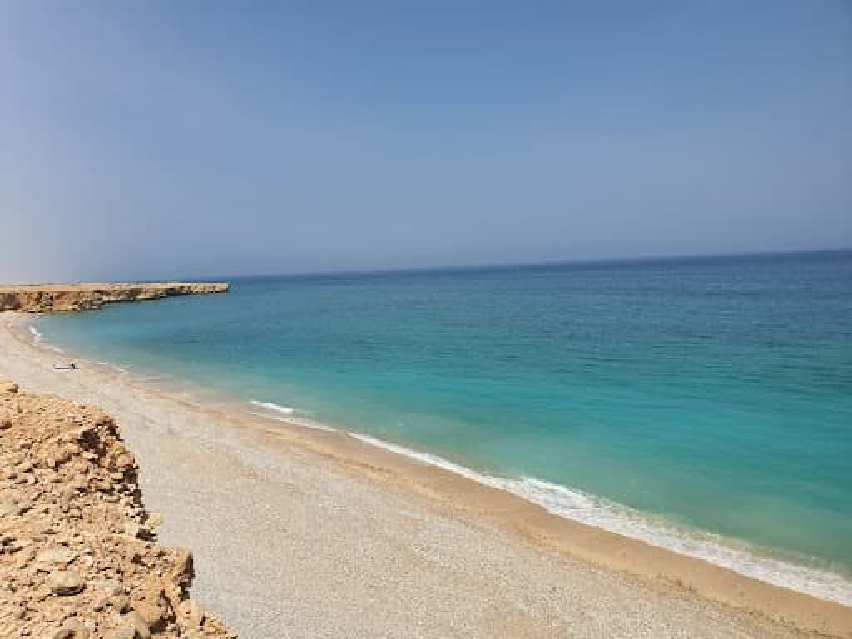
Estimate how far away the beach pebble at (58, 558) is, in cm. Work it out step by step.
Edges: (35, 558), (76, 555)
True size ≈ 38.7 cm
Size in pixels = √((76 - 35)² + (558 - 555)²) = 41 px
Focal length ≈ 520 px
Distance = focal length · true size / size in pixels = 520 · 38.7 / 41 = 490.8 cm
